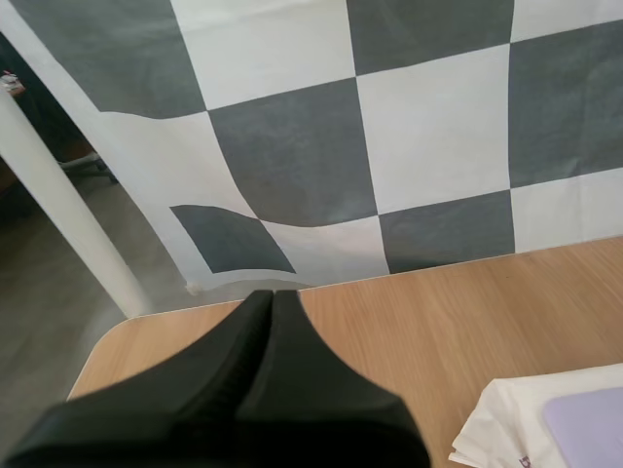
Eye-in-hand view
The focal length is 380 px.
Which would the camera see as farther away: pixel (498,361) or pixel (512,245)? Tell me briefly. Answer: I think pixel (512,245).
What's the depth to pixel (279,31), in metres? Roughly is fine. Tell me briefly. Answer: 0.35 meters, roughly.
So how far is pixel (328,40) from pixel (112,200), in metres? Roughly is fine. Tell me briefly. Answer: It's about 2.37 meters.
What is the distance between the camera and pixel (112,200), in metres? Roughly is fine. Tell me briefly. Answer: It's 2.34 meters away.
